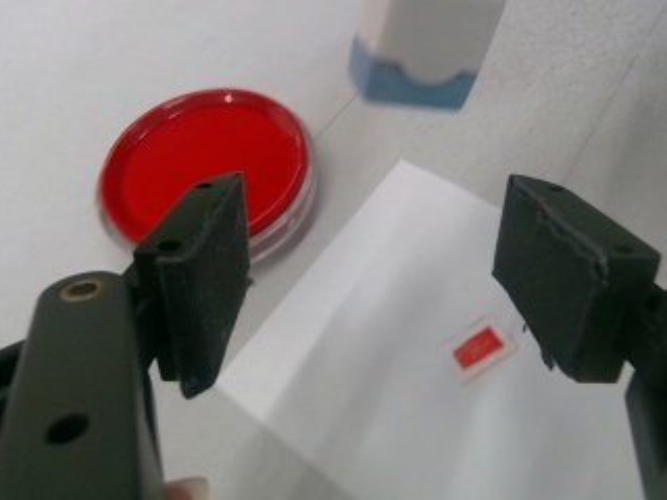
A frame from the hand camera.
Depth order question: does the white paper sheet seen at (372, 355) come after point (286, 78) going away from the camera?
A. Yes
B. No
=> B. No
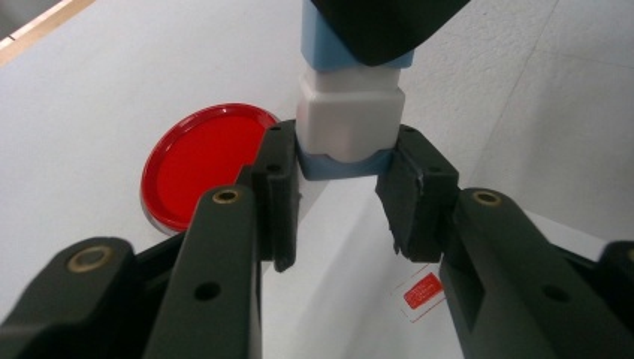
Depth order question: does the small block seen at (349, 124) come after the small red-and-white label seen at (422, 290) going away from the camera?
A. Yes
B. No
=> B. No
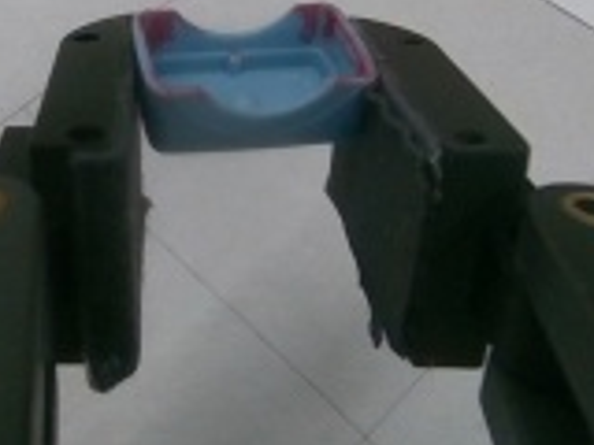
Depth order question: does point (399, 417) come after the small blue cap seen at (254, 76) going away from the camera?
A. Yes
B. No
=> A. Yes
